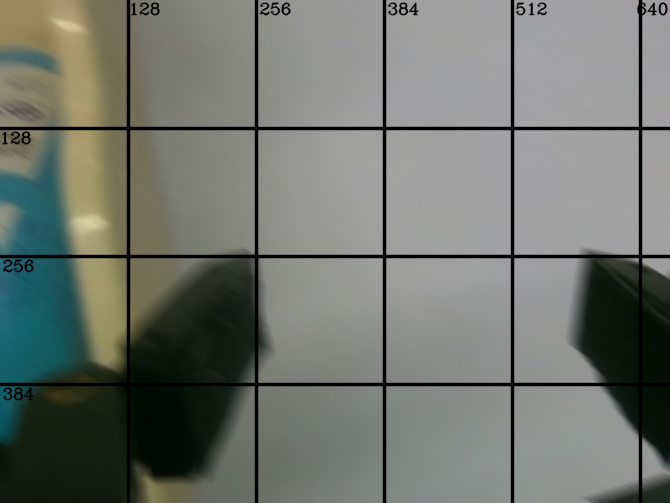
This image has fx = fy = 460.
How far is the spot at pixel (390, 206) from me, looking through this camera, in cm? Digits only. 29.2
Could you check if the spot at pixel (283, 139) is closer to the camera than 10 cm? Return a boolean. False
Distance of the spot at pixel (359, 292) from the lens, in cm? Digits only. 28.8
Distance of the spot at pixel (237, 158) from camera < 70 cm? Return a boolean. True
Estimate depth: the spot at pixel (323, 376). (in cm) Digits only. 28.3
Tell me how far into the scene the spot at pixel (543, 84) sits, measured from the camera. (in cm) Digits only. 30.9
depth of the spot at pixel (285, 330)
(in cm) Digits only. 28.1
